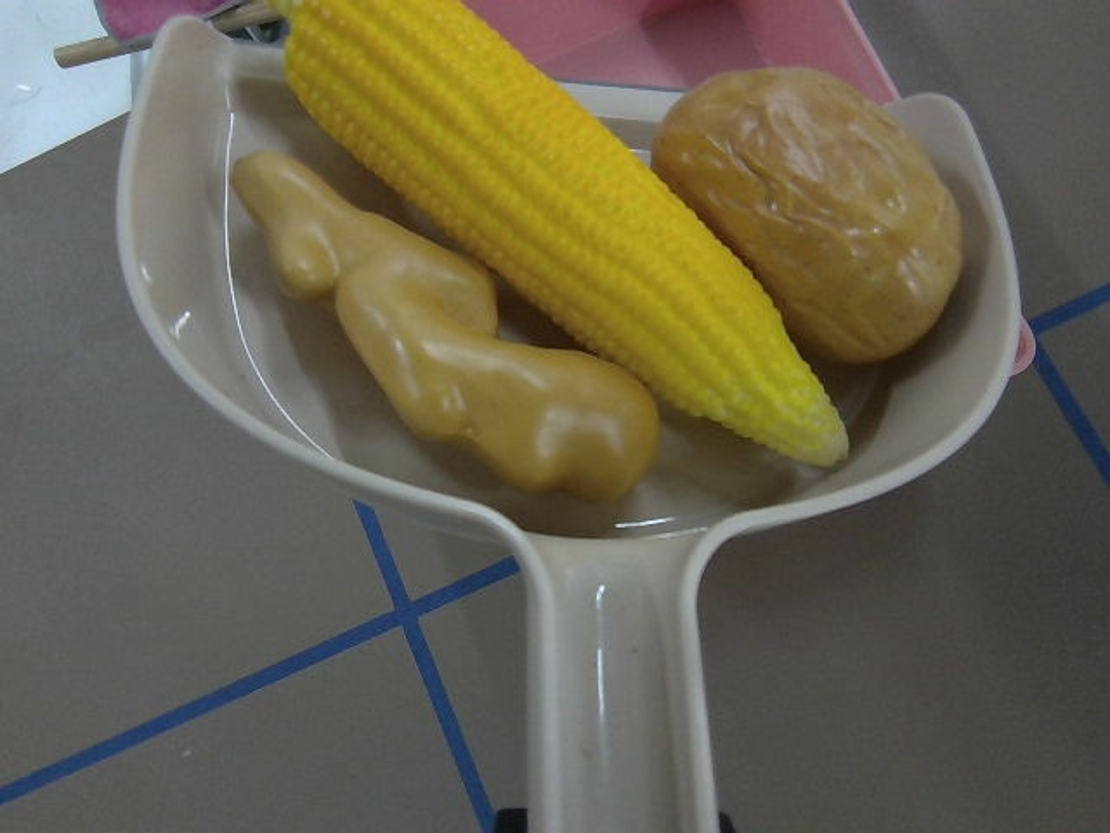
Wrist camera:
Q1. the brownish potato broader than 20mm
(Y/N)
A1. Y

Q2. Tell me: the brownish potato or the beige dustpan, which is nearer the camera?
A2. The beige dustpan

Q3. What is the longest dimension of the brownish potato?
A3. 78mm

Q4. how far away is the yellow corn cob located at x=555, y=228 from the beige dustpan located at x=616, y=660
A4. 95mm

